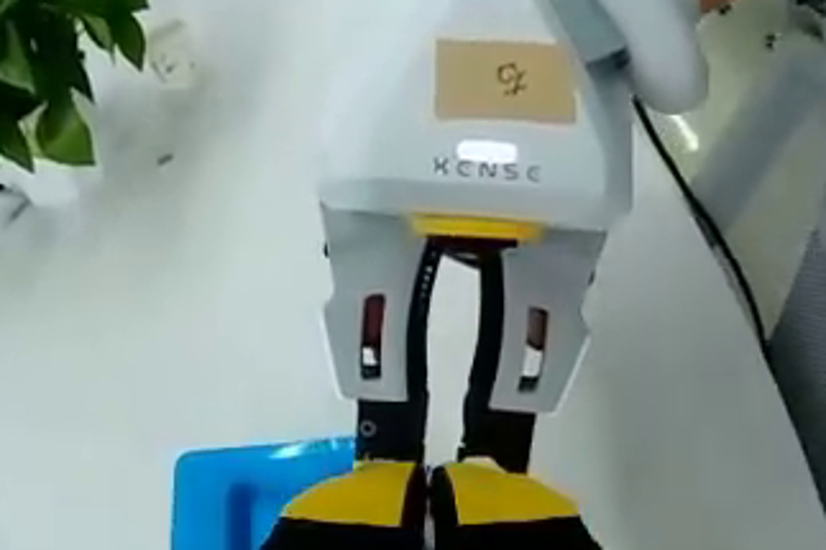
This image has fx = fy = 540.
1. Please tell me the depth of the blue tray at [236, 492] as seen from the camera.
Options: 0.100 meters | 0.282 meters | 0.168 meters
0.282 meters
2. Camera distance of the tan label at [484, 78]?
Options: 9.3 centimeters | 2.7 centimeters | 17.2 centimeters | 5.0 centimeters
9.3 centimeters
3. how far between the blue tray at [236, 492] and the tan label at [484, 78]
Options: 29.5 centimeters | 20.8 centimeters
29.5 centimeters
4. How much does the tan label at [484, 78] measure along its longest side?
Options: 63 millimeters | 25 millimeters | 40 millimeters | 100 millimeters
25 millimeters
